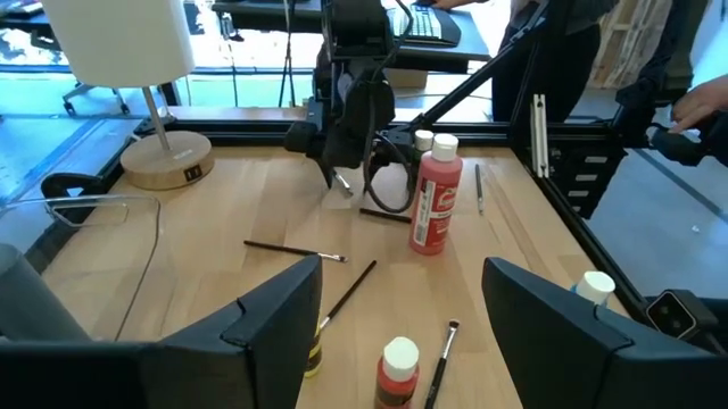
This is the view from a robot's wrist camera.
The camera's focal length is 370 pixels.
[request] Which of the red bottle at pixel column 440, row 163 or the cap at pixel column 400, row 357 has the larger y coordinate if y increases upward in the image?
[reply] The red bottle.
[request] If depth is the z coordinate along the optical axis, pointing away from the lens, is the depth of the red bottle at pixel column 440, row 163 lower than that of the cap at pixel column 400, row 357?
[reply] No.
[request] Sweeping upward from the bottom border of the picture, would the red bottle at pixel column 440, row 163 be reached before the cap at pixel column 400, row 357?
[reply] No.
